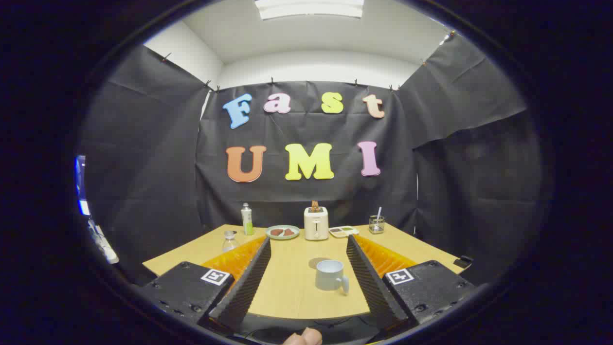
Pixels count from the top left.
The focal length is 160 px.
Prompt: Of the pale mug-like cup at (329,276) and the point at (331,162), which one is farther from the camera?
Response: point at (331,162)

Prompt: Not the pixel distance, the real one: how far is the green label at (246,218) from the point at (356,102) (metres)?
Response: 1.303

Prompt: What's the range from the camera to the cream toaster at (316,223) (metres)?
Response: 0.745

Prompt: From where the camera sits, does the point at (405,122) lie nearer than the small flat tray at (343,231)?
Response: Nope.

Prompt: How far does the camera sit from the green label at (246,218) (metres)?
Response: 0.805

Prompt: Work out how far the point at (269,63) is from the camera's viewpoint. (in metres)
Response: 1.237

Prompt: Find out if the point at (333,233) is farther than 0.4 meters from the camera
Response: Yep.

